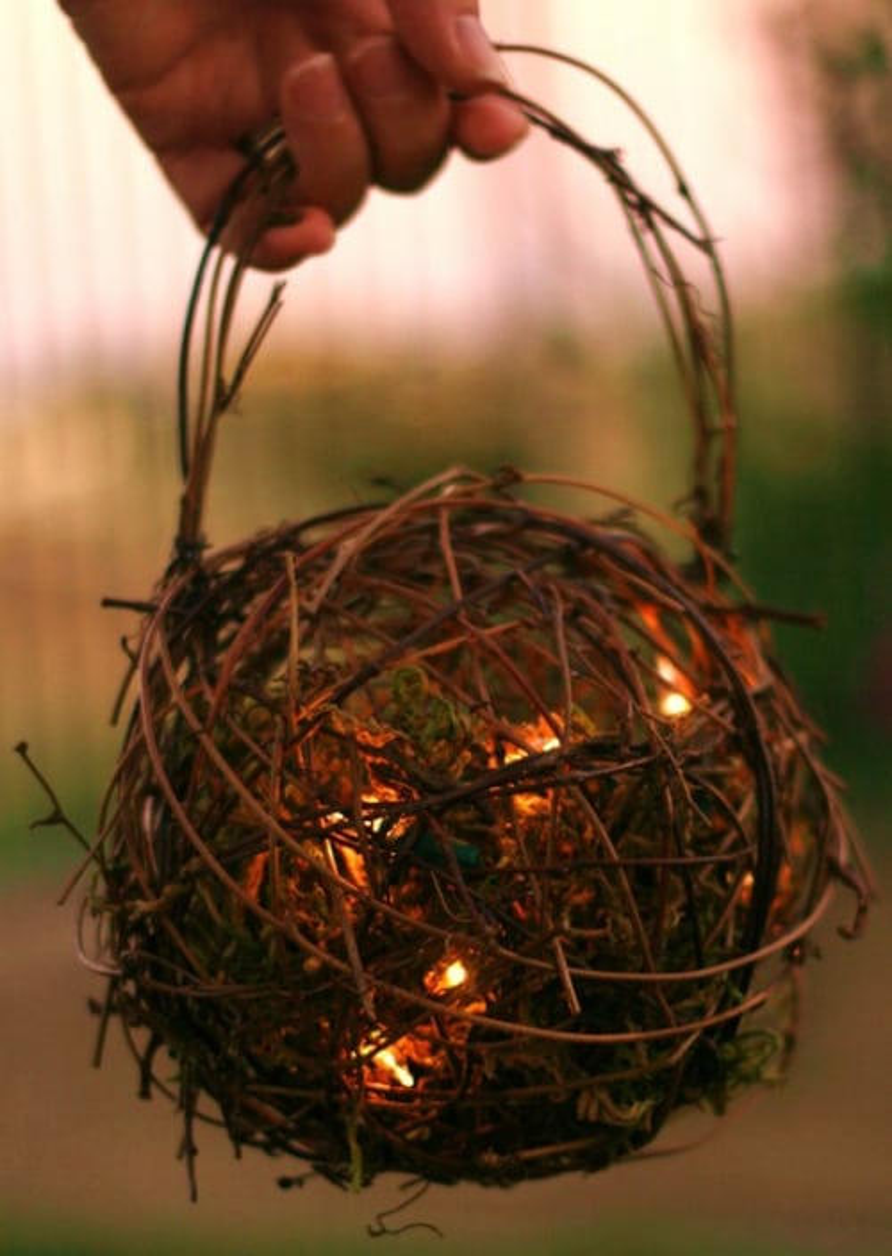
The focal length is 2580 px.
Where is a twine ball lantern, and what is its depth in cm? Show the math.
Position in the image: (459, 794)
Edges: (423, 1178), (530, 107)
Apparent size = √((530 − 423)² + (1178 − 107)²) = 1076 px
Physical size ≈ 21.8 cm
Distance from the camera = focal length × physical size ÷ apparent size = 2580 × 21.8 ÷ 1076 = 52.3 cm
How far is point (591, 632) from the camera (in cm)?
53.8
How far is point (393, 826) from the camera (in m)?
0.496
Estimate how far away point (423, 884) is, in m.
0.505
